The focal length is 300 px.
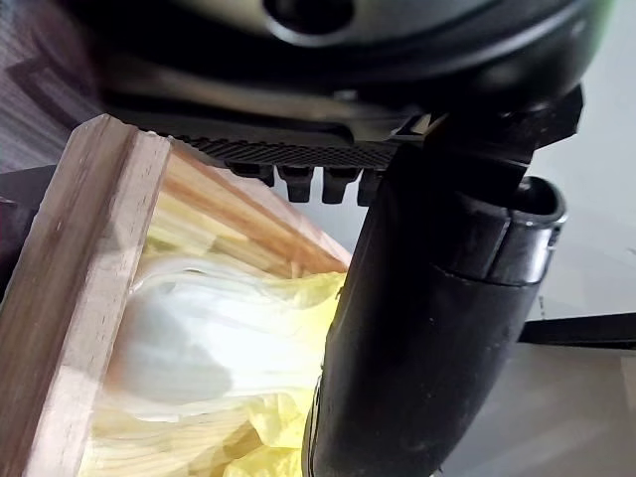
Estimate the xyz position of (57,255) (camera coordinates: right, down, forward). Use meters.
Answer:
(-0.125, 0.000, 0.136)

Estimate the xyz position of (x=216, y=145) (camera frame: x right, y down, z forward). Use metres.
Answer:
(-0.024, -0.023, 0.063)

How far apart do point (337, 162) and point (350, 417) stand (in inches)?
2.33

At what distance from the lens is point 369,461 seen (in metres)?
0.07

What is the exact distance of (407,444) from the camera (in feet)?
0.21

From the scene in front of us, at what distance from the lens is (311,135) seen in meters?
0.05

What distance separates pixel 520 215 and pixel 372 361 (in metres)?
0.04

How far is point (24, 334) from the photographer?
0.13 meters

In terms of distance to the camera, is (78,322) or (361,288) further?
(78,322)

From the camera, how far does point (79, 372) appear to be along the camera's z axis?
0.12m

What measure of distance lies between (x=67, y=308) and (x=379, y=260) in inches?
5.34

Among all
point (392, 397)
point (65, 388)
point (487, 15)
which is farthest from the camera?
point (65, 388)

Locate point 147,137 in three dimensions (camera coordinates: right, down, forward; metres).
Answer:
(-0.089, -0.057, 0.146)

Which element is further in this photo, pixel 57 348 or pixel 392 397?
pixel 57 348

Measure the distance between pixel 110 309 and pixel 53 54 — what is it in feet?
0.37

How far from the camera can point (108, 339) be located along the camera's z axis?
12.5 cm

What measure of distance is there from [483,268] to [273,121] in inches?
1.66

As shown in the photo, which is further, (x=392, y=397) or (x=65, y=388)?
(x=65, y=388)

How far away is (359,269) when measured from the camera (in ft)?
0.20

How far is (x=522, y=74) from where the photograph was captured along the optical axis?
1.66 inches

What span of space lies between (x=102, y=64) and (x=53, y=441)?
0.13 meters

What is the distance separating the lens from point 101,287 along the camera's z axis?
126mm

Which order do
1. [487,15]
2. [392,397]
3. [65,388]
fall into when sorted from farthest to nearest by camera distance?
[65,388] → [392,397] → [487,15]
